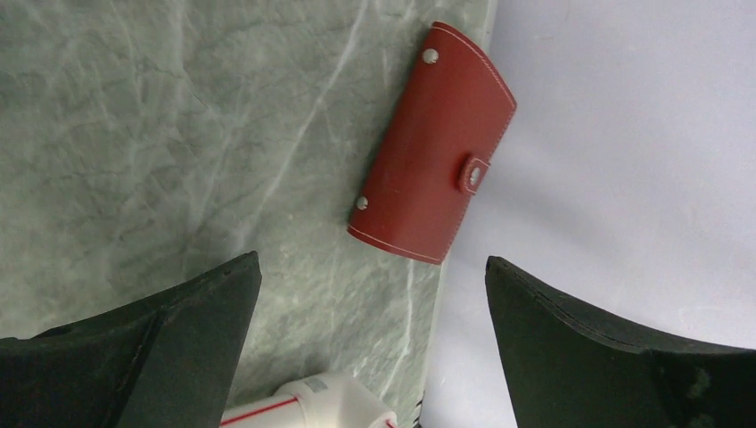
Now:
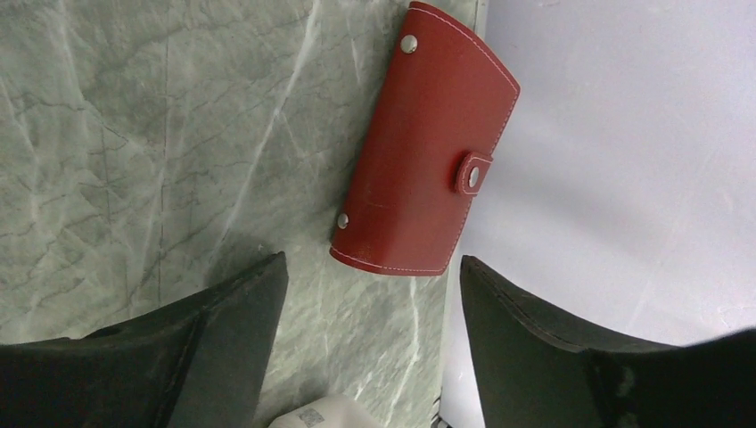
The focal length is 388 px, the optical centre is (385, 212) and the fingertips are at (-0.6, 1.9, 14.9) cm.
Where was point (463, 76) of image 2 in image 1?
[471, 86]
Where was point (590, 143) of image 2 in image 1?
[572, 158]
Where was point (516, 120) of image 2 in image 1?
[511, 134]
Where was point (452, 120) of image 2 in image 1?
[460, 123]
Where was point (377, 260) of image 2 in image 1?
[389, 240]
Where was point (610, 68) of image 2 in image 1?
[592, 94]
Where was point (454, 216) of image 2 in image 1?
[454, 211]
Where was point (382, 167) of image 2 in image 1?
[399, 157]
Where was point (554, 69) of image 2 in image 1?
[545, 92]
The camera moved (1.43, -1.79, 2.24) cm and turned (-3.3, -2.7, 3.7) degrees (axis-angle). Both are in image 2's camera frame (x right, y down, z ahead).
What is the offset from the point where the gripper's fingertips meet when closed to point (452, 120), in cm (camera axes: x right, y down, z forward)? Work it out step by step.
In image 1: (460, 123)
Lens distortion: small
With the camera's turn undone = (460, 123) rotated by (3.3, 2.7, -3.7) degrees = (474, 93)
Disparity in y = 93 - 120 = -27 px
Pixels from centre = 93 - 212 = -119 px
Depth = (focal length * move down - pixels from centre * move ahead) / disparity = (388 * (-1.79) - (-119) * 2.24) / (-27) = (-694.52 - (-266.56)) / (-27) = -427.96 / (-27) = 15.9 cm
Right of the camera = (x - centre x) * depth / focal length = (452 - 385) * 15.9 / 388 = 2.7 cm
Down from the camera = (y - centre y) * depth / focal length = (120 - 212) * 15.9 / 388 = -3.8 cm
Offset = (right, down, depth) - fingertips = (2.7, -3.8, 15.9) - (-0.6, 1.9, 14.9) = (3.3, -5.7, 1.0) cm
Between the fingers? no
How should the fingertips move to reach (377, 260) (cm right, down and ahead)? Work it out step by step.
In image 1: (389, 240)
Lens distortion: small
With the camera's turn undone = (389, 240) rotated by (3.3, 2.7, -3.7) degrees = (408, 217)
Disparity in y = 217 - 260 = -43 px
Pixels from centre = 217 - 212 = 5 px
Depth = (focal length * move down - pixels from centre * move ahead) / disparity = (388 * (-1.79) - 5 * 2.24) / (-43) = (-694.52 - 11.2) / (-43) = -705.72 / (-43) = 16.4 cm
Right of the camera = (x - centre x) * depth / focal length = (377 - 385) * 16.4 / 388 = -0.3 cm
Down from the camera = (y - centre y) * depth / focal length = (260 - 212) * 16.4 / 388 = 2.0 cm
Offset = (right, down, depth) - fingertips = (-0.3, 2.0, 16.4) - (-0.6, 1.9, 14.9) = (0.3, 0.1, 1.5) cm
Between the fingers? maybe
